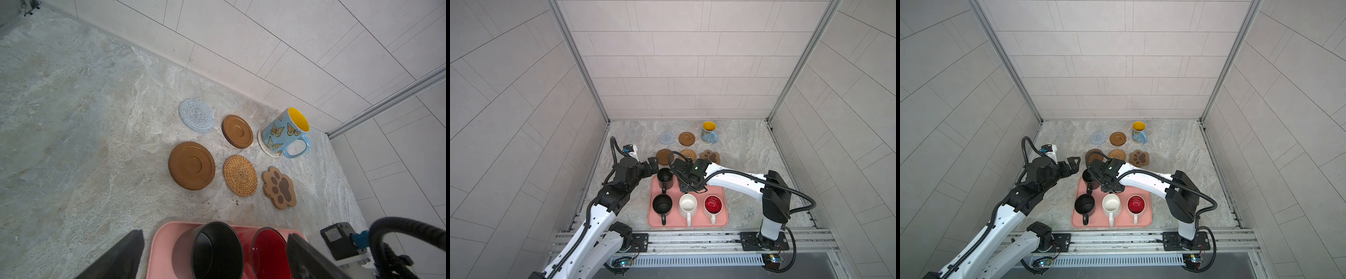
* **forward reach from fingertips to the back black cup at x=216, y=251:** 116 mm
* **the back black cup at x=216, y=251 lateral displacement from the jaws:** right by 5 mm
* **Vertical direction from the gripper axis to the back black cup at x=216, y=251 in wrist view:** down
